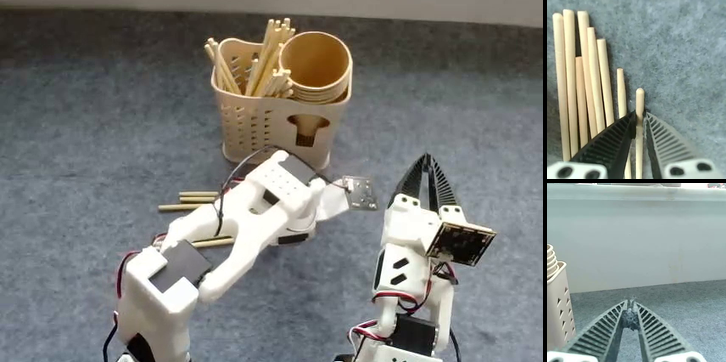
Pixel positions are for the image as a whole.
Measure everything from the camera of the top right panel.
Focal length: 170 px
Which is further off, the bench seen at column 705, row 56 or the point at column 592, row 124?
The point at column 592, row 124
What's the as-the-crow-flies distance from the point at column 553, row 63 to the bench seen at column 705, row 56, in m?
Around 0.099 m
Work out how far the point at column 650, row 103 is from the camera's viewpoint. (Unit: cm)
Around 12.2 cm
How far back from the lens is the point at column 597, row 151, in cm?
Around 9.0 cm
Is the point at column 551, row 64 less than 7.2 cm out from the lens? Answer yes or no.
No
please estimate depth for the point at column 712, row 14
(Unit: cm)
Around 9.3 cm
